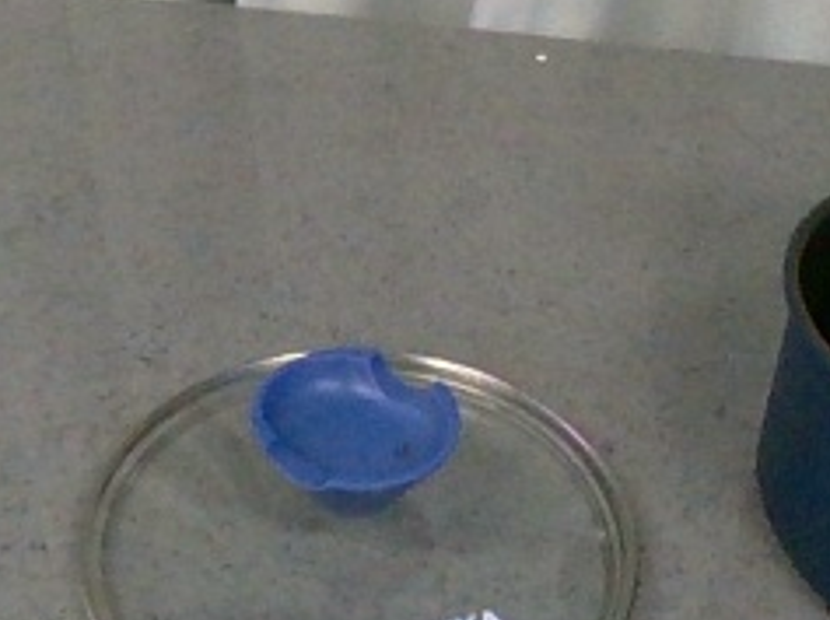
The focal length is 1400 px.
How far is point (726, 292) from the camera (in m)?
0.551
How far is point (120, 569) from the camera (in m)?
0.417
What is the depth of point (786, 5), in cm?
72.0
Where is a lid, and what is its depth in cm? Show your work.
Position in the image: (358, 562)
Endpoints: (92, 524), (633, 597)
Span in pixels = √((633 - 92)² + (597 - 524)²) = 546 px
Physical span ≈ 16.5 cm
Distance = focal length · physical span / span in pixels = 1400 · 16.5 / 546 = 42.3 cm
